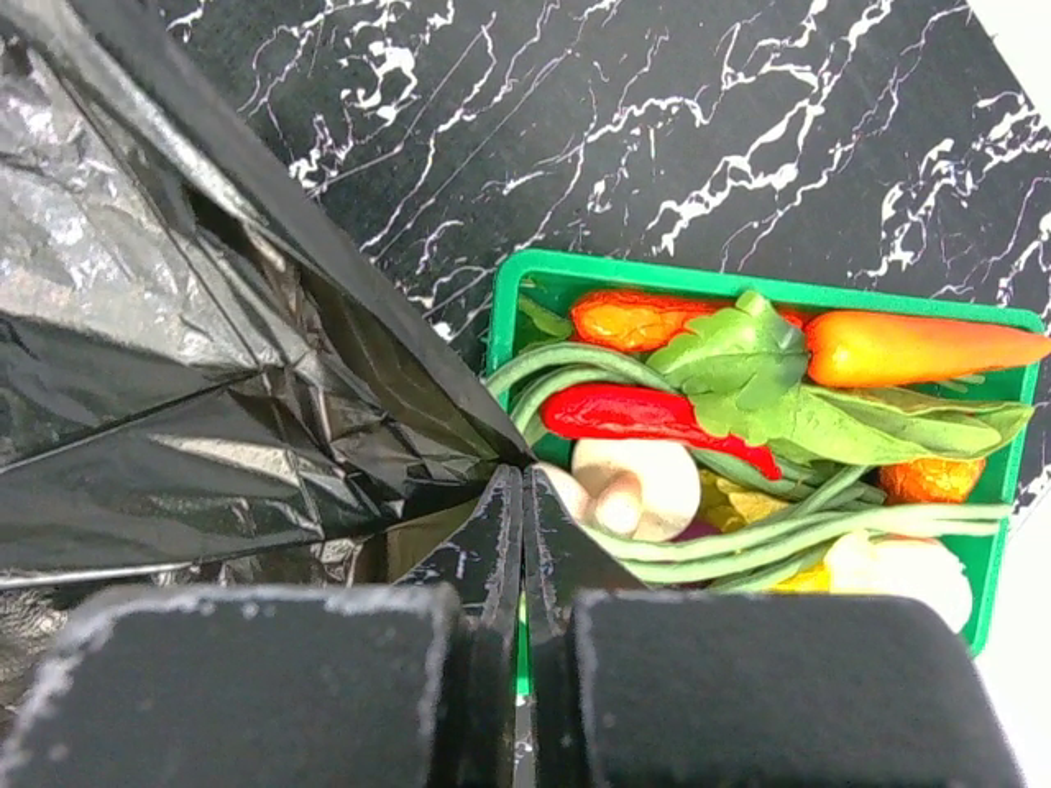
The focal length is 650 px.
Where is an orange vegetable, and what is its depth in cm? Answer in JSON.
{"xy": [629, 320], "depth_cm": 35.5}
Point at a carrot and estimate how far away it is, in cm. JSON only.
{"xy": [859, 348], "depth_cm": 36.6}
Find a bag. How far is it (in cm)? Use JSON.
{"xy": [232, 409], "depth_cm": 21.4}
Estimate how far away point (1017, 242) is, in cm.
48.3
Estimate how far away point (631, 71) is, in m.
0.390
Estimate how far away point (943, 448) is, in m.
0.389
